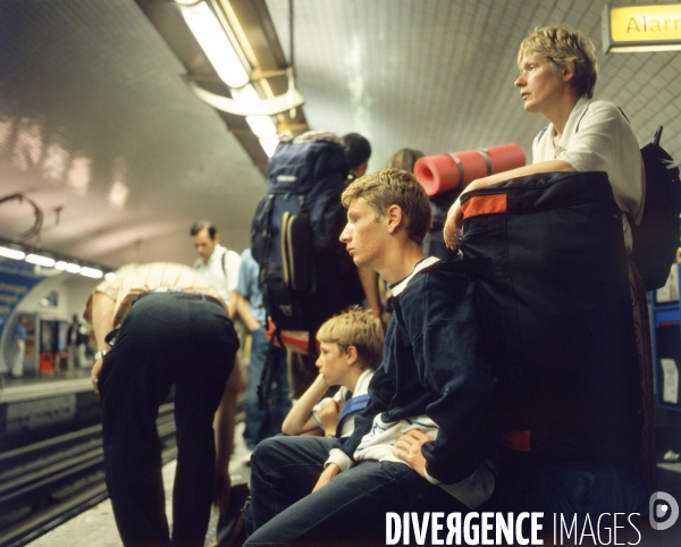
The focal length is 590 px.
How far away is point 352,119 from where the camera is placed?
7.41 metres

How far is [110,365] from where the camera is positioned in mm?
2336

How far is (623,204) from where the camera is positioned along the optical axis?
1618 millimetres

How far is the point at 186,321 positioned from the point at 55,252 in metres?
11.5

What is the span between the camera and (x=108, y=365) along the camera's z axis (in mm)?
2340

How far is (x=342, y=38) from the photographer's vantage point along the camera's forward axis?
18.0ft

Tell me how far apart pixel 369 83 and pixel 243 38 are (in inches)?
63.4

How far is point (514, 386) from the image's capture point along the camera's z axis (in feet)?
4.45

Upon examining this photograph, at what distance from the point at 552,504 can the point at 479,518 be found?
170 millimetres

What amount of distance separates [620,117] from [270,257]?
63.6 inches

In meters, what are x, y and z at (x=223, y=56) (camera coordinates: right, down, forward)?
(-0.92, -1.70, 4.61)

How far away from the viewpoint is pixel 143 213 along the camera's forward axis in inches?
457

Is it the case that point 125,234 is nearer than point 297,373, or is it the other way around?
point 297,373

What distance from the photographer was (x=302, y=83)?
6840 mm

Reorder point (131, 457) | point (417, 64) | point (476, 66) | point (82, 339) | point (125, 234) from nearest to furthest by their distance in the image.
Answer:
1. point (131, 457)
2. point (476, 66)
3. point (417, 64)
4. point (125, 234)
5. point (82, 339)

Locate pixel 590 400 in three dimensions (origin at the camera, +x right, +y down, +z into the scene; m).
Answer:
(0.56, 0.28, 1.32)

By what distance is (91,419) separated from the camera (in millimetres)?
10414

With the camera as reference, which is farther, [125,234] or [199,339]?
[125,234]

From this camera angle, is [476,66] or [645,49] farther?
[476,66]

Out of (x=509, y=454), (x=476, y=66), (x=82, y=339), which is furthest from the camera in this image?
(x=82, y=339)

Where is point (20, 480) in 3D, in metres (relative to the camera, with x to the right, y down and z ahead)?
(-3.17, 2.06, 5.85)

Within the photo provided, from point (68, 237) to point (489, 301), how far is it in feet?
40.2

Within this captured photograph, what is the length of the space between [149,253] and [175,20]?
1008cm
